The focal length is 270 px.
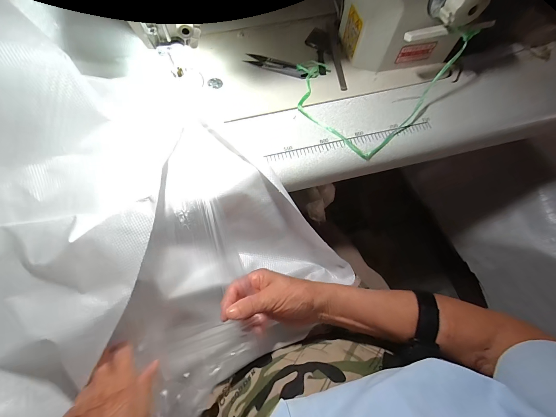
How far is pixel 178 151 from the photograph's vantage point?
0.343 meters

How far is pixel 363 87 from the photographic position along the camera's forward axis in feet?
1.272

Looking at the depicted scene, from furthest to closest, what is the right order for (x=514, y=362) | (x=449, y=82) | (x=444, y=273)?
(x=444, y=273) → (x=449, y=82) → (x=514, y=362)

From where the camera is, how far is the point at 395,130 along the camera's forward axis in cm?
35.9

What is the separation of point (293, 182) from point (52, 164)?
0.282 meters

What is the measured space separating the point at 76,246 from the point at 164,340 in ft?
0.582

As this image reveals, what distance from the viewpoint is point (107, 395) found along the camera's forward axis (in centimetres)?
28.5

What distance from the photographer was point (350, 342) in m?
0.334

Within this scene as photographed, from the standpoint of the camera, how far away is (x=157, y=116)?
342 mm

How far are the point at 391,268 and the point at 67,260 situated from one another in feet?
2.578

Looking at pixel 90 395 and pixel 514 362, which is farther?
pixel 90 395

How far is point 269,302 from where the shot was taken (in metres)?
0.306

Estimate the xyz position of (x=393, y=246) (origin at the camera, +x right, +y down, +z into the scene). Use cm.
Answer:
(34.5, 11.3, 79.8)

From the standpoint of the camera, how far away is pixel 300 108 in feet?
1.215

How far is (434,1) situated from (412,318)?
368mm

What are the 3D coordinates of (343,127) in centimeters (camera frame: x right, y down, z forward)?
(8.9, -11.1, 36.5)

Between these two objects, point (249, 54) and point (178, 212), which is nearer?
point (178, 212)

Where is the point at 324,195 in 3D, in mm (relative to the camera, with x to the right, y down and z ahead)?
(91, -26, 526)

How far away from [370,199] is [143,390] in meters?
0.730

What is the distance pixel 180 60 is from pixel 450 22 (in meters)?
0.352

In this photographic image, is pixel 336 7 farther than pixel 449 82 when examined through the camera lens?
Yes

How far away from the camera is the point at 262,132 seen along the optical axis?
0.358m

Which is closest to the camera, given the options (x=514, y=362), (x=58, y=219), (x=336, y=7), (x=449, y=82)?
(x=514, y=362)
